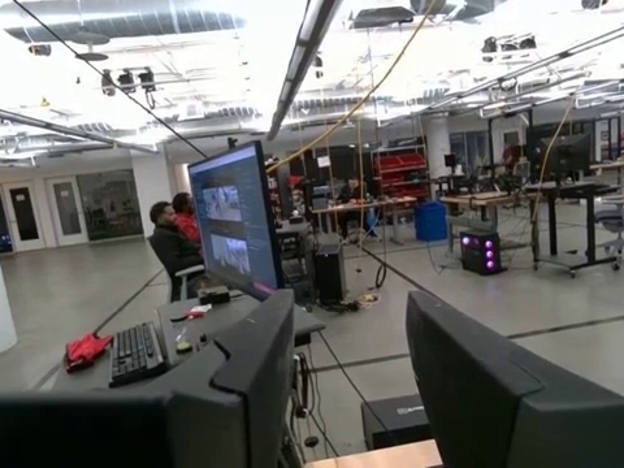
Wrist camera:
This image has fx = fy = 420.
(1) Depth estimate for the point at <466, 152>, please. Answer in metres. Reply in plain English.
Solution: Close to 5.95 meters.
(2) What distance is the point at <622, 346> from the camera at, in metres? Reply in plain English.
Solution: Roughly 2.92 meters.
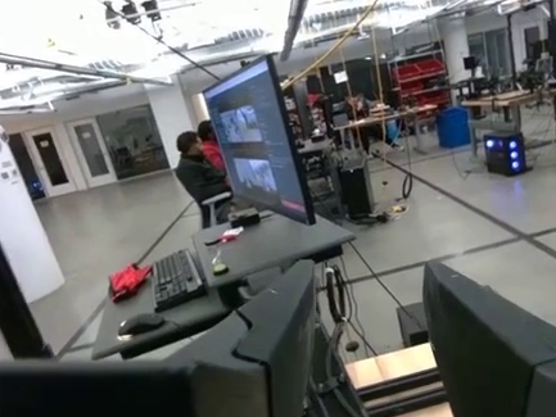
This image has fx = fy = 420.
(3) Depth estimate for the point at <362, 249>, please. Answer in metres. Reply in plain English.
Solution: Close to 3.64 meters.
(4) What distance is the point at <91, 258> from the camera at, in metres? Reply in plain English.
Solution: Roughly 4.97 meters.
